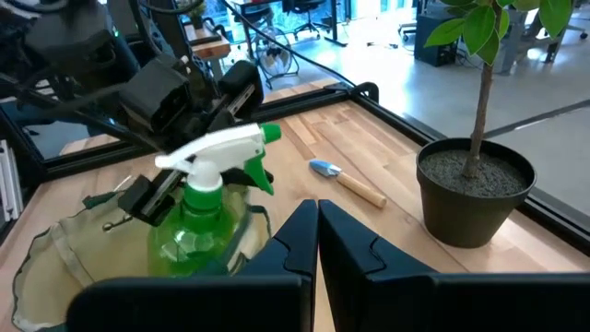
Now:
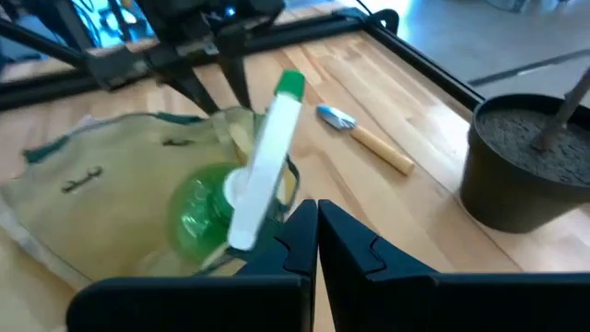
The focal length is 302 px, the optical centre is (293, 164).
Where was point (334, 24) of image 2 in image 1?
[325, 96]
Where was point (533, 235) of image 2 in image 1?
[482, 249]
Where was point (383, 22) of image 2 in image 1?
[366, 92]
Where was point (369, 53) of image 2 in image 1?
[354, 118]
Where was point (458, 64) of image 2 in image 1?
[457, 122]
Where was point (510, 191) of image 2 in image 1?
[448, 209]
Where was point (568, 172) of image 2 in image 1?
[487, 191]
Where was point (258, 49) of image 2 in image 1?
[262, 119]
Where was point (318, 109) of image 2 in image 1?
[311, 163]
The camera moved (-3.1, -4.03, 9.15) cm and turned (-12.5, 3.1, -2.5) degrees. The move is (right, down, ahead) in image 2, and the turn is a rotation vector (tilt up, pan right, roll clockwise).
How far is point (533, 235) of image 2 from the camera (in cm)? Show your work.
In image 1: (482, 249)
Lens distortion: small
Without the rotation = (482, 249) rotated by (12.5, -3.1, 2.5) degrees = (451, 187)
Disparity in x = 451 - 533 = -82 px
Pixels from centre = 451 - 293 = 158 px
Depth = (focal length * move right - pixels from centre * move ahead) / disparity = (302 * (-3.1) - 158 * 9.15) / (-82) = (-936.2 - 1445.7) / (-82) = -2381.9 / (-82) = 29.0 cm
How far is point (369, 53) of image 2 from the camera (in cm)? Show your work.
In image 1: (354, 118)
Lens distortion: small
Without the rotation = (354, 118) rotated by (12.5, -3.1, 2.5) degrees = (344, 51)
Disparity in x = 344 - 369 = -25 px
Pixels from centre = 344 - 293 = 51 px
Depth = (focal length * move right - pixels from centre * move ahead) / disparity = (302 * (-3.1) - 51 * 9.15) / (-25) = (-936.2 - 466.65) / (-25) = -1402.85 / (-25) = 56.1 cm
